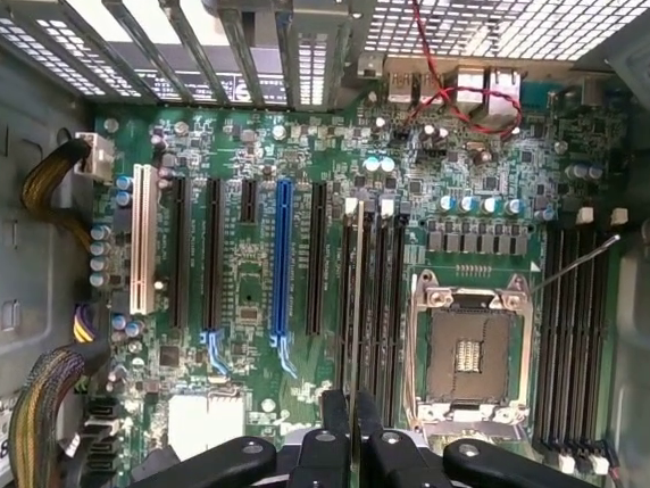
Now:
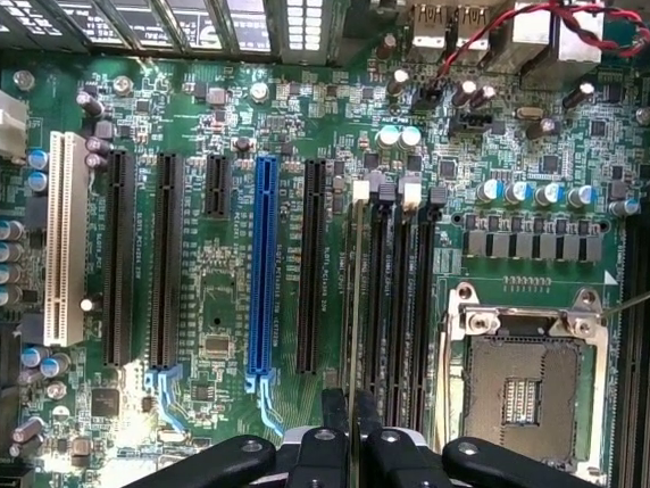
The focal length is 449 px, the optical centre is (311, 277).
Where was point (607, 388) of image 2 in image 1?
[532, 346]
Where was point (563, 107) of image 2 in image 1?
[500, 141]
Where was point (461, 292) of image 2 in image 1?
[425, 277]
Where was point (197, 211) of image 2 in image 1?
[234, 218]
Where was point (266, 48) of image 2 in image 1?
[283, 100]
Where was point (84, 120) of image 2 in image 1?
[154, 153]
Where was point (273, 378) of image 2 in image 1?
[289, 338]
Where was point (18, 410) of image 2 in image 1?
[108, 360]
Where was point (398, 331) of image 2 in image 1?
[378, 304]
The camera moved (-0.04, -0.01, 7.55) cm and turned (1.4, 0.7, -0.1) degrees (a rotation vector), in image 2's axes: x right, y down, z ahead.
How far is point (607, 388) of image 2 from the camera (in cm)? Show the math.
In image 1: (532, 346)
Lens distortion: small
Without the rotation = (532, 346) rotated by (-1.4, -0.7, 0.1) degrees = (526, 357)
Parallax in x = 526 - 607 = -81 px
Pixels from centre = 526 - 311 = 215 px
Depth = (focal length · move right - pixels from centre · move ahead) / parallax = (449 · (-0.04) - 215 · 7.55) / (-81) = (-17.96 - 1623.25) / (-81) = -1641.21 / (-81) = 20.3 cm
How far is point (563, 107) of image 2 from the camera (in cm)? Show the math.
In image 1: (500, 141)
Lens distortion: small
Without the rotation = (500, 141) rotated by (-1.4, -0.7, 0.1) degrees = (493, 154)
Parallax in x = 493 - 563 = -70 px
Pixels from centre = 493 - 311 = 182 px
Depth = (focal length · move right - pixels from centre · move ahead) / parallax = (449 · (-0.04) - 182 · 7.55) / (-70) = (-17.96 - 1374.1) / (-70) = -1392.06 / (-70) = 19.9 cm
